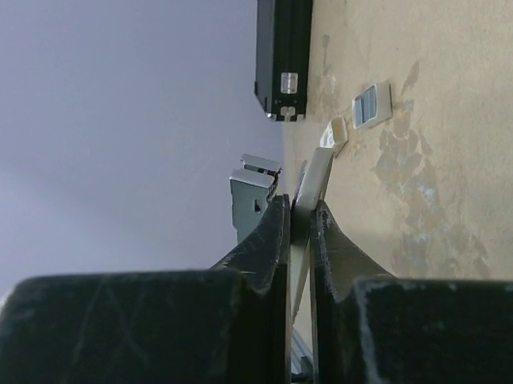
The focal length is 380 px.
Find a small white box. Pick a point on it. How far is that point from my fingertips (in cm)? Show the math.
Where the fingertips would meet: pixel (303, 207), depth ≈ 14.9 cm
Small white box: pixel (334, 138), depth ≈ 42.6 cm
Forward = object depth − fingertip depth = 42.6 − 14.9 = 27.7 cm
Right of the fingertips ≈ 3.2 cm
Down from the fingertips ≈ -4.3 cm
Straight-line distance = √(forward² + right² + down²) = √(27.7² + 3.2² + (-4.3)²) = 28.2 cm
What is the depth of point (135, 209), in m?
0.784
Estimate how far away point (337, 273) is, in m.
0.077
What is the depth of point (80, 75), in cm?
79.2
